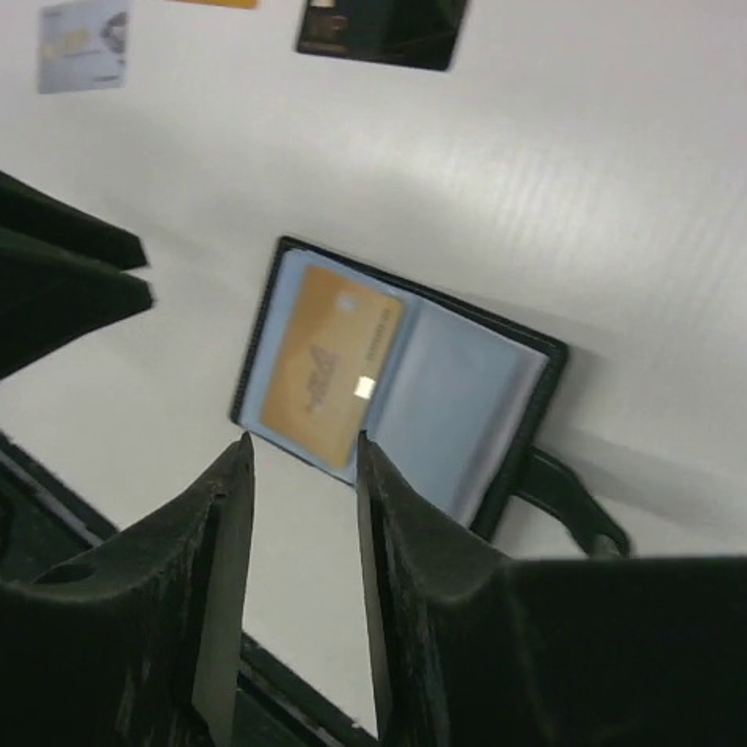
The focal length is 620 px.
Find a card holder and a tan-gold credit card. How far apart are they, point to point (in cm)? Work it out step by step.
Card holder: pixel (468, 382), depth ≈ 26.5 cm
Tan-gold credit card: pixel (342, 324), depth ≈ 28.7 cm
Offset in the image plane ≈ 6.0 cm
Depth offset = 28.7 - 26.5 = 2.2 cm
Distance = √(offset in the image plane² + depth offset²) = √(6.0² + 2.2²) = 6.4 cm
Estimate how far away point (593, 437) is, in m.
0.24
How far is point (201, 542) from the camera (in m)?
0.09
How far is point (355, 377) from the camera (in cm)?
28.6
